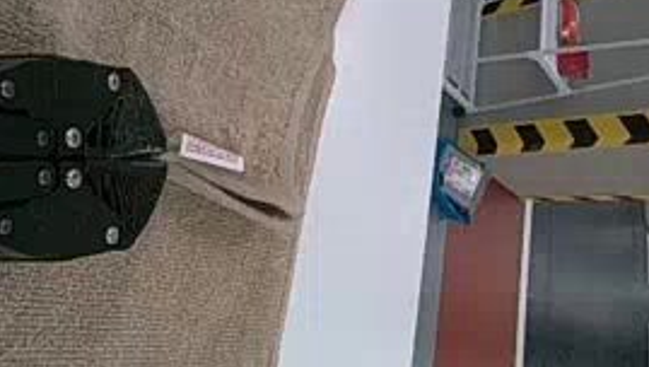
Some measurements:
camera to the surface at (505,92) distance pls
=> Roughly 208.2 centimeters from the viewpoint.
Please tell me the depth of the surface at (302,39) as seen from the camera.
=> Approximately 28.0 centimeters.
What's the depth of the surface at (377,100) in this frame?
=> Roughly 35.2 centimeters.
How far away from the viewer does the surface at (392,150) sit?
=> Depth: 36.3 centimeters.
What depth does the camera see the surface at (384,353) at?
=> 34.7 centimeters or so.
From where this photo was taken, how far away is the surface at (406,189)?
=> About 37.5 centimeters from the camera.
